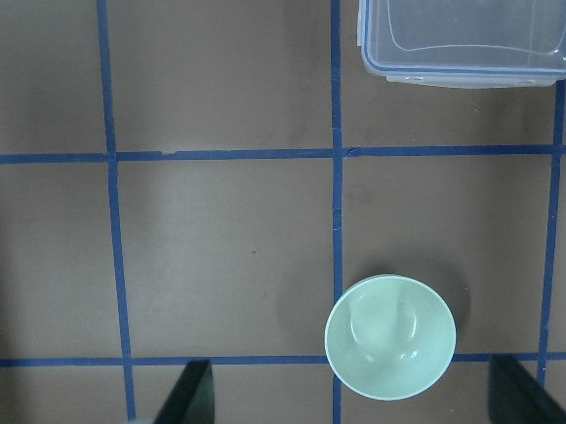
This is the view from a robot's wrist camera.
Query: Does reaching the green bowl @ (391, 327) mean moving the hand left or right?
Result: Easy: right.
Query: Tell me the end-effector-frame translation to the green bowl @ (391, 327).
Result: It's 75 millimetres right, 120 millimetres down and 345 millimetres forward.
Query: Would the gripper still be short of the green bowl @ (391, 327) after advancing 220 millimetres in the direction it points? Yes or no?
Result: yes
